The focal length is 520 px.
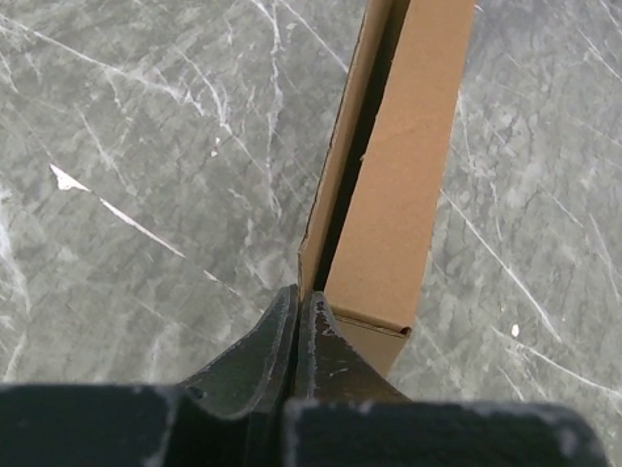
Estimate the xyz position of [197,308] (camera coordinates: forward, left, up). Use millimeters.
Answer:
(296, 65, -43)

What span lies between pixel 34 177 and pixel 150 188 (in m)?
0.07

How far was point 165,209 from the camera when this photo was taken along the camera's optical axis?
317 mm

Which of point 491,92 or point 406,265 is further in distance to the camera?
point 491,92

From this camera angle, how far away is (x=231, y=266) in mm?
309

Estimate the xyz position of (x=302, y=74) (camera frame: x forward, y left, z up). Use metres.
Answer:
(0.382, 0.006, 0.118)

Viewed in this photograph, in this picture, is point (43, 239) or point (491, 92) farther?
point (491, 92)

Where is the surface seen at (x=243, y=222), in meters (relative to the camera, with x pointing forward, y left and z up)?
(0.323, 0.042, 0.007)

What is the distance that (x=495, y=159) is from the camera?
1.254 ft

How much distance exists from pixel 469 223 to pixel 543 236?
0.189ft

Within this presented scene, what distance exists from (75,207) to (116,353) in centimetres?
9.2

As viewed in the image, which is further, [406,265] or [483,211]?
[483,211]

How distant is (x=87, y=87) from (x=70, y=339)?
0.552 ft

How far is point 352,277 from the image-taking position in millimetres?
164

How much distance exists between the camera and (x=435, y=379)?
30.3 cm

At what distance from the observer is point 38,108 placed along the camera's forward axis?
1.082 ft

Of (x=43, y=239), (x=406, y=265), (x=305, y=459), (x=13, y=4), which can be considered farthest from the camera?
(x=13, y=4)

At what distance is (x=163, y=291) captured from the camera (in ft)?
0.97

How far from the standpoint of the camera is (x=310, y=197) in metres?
0.34

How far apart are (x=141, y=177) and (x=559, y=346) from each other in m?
0.29

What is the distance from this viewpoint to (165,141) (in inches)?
13.27

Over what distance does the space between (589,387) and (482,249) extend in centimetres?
11.0

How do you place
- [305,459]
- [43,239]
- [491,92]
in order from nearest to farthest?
[305,459] → [43,239] → [491,92]
